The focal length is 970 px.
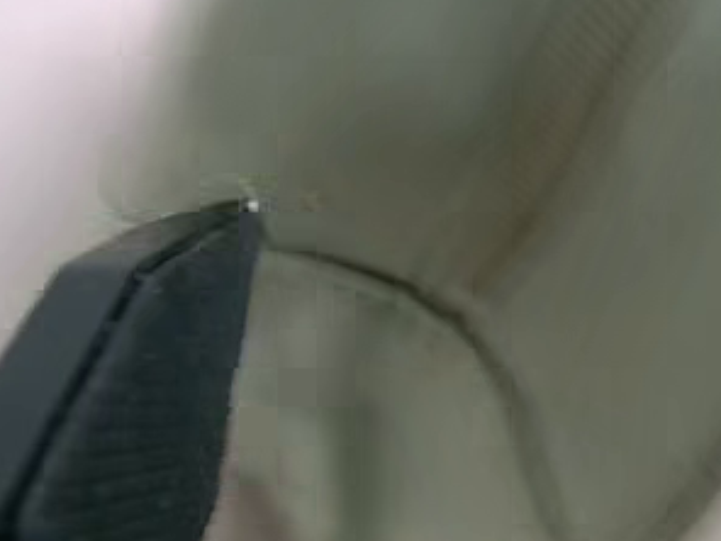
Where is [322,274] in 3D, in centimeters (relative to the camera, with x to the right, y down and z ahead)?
(-0.4, 0.0, 12.0)

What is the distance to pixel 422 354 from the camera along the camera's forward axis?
0.404 feet

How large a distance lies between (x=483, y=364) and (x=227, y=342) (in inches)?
1.53

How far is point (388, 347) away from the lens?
0.123m

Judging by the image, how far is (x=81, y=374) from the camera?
0.231ft

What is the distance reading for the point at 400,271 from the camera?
115mm

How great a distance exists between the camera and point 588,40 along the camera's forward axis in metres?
0.096

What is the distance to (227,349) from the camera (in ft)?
0.310

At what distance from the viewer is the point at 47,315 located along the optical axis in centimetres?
7.6

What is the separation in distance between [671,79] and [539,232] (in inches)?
0.99

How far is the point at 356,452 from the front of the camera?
0.416ft

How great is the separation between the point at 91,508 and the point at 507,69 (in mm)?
59

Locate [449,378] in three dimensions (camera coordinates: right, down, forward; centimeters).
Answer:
(1.2, 1.4, 12.5)

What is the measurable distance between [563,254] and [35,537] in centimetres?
6.7

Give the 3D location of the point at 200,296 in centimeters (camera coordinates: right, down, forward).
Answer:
(-1.4, 0.2, 8.8)

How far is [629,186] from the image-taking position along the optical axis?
0.336ft
